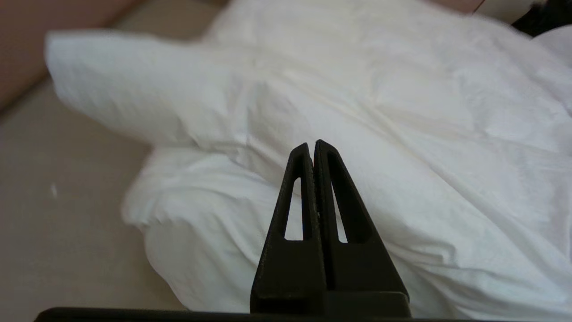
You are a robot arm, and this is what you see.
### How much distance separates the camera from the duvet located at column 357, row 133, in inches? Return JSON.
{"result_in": 15.9}

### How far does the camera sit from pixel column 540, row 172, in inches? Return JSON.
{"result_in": 25.2}

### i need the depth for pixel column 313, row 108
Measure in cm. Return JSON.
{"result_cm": 40.2}

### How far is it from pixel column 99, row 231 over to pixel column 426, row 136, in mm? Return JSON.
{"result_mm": 948}

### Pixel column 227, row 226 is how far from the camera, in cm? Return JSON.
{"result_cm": 42.3}

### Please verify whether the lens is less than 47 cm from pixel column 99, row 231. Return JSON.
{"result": false}

